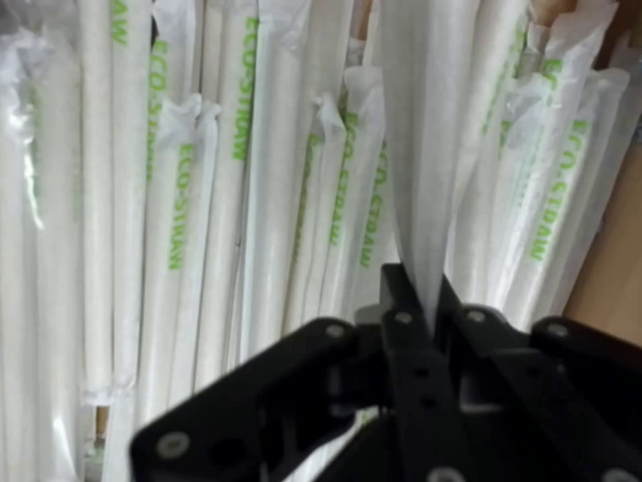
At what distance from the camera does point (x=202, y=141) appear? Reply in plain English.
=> I'd estimate 19.7 centimeters.
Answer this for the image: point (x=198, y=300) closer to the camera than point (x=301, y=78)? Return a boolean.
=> false
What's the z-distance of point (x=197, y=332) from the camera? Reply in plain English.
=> Approximately 23.0 centimeters.
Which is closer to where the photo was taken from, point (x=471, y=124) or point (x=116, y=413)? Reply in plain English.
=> That would be point (x=471, y=124).
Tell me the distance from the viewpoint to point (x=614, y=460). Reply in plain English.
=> It's about 7.3 centimeters away.
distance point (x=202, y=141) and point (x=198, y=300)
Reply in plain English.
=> That's roughly 7.2 centimeters.
